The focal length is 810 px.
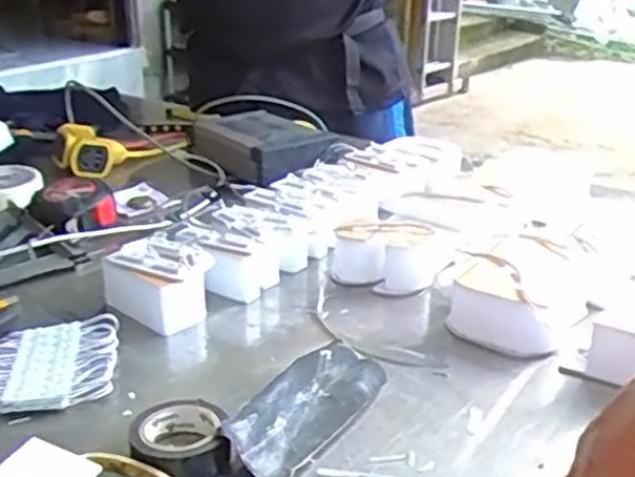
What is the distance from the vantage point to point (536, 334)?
60.2 cm

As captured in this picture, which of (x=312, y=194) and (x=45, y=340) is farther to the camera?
(x=312, y=194)

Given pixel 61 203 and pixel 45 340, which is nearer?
pixel 45 340

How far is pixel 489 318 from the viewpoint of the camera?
0.606 m

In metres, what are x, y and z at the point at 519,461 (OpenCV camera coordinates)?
(0.120, 0.133, 0.488)

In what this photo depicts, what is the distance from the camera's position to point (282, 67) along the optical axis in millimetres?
1187

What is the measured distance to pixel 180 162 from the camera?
42.00 inches

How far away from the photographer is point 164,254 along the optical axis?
2.130ft

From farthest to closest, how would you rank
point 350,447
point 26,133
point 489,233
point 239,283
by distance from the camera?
1. point 26,133
2. point 489,233
3. point 239,283
4. point 350,447

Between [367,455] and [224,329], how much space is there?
19.4 centimetres

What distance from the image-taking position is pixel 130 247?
0.643 metres

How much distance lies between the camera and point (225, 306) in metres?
0.666

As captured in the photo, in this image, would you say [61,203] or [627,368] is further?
[61,203]

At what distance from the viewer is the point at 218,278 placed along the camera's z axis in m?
0.680

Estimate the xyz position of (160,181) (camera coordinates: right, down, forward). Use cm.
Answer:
(-20.2, -7.3, 103.4)

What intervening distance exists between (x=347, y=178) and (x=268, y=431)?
0.404 meters

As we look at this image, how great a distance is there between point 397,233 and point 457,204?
0.098m

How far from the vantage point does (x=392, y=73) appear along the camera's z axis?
1.215 meters

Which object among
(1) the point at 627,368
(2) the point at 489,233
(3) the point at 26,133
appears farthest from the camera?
(3) the point at 26,133

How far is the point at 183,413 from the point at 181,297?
0.447 ft

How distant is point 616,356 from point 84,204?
509 millimetres

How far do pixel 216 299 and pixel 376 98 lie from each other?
2.004ft

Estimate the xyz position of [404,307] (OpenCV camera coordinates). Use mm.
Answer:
(74, 58, 691)
